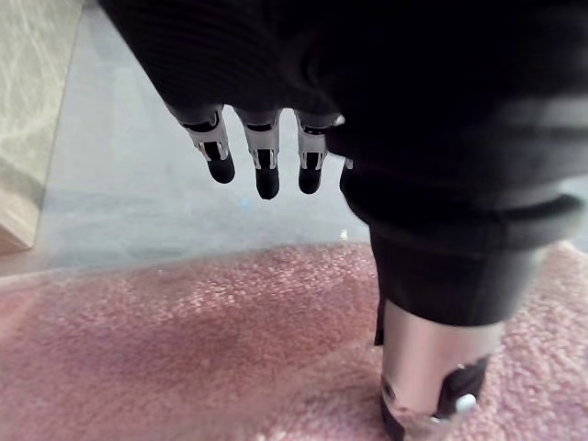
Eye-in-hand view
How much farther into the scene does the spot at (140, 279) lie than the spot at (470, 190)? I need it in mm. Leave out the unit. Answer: 106
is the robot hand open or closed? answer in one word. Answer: open
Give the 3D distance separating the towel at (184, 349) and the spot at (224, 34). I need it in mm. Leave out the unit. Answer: 135
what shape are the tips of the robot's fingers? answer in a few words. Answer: rounded, like small domes
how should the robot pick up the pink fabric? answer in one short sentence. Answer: pinch a fold of it between the thumb and fingers and lift gently.
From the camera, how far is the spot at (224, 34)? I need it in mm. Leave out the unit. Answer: 61
